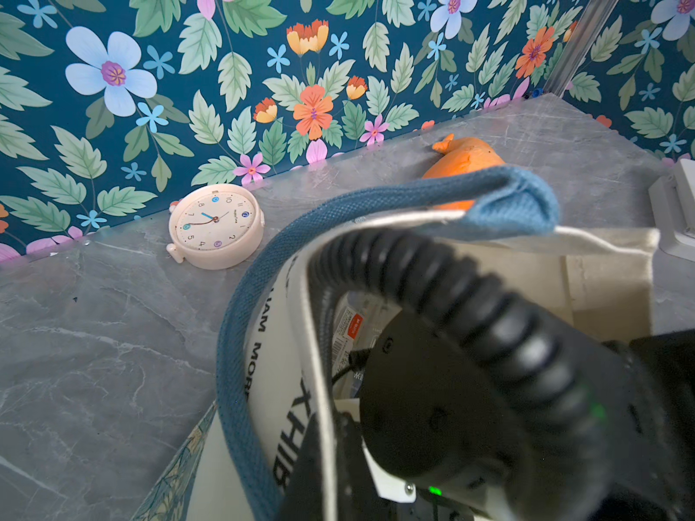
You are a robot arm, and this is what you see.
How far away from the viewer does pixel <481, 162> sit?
37.9 centimetres.
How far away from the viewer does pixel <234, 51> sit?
37.9 centimetres.
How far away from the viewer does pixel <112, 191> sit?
42.1 centimetres.
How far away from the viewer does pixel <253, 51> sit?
38.9 centimetres.
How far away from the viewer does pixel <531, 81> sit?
67.5 centimetres.
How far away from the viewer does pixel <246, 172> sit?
49.8 centimetres.
